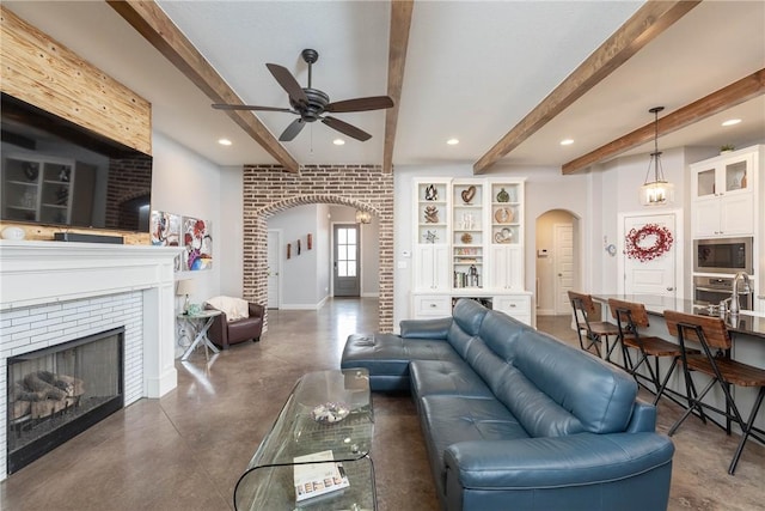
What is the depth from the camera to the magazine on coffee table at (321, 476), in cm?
163.1
